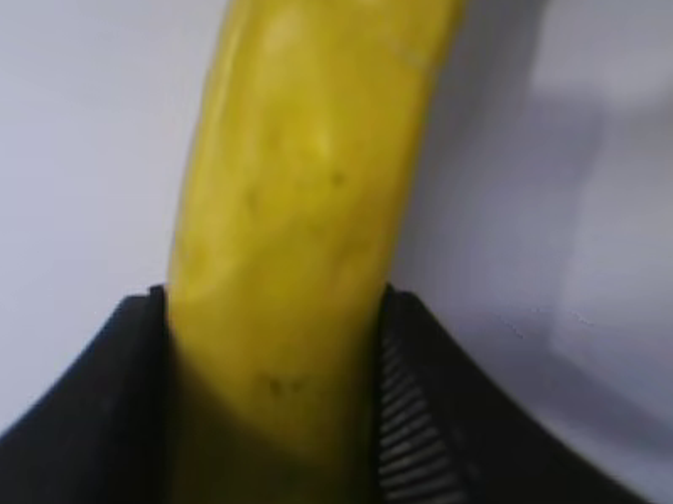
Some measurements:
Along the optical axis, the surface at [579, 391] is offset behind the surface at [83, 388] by 2.8 in.
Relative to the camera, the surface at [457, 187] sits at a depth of 6.1 in.
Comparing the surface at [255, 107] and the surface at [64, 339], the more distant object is the surface at [64, 339].
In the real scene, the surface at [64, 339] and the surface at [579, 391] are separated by 3.7 in, point to point.
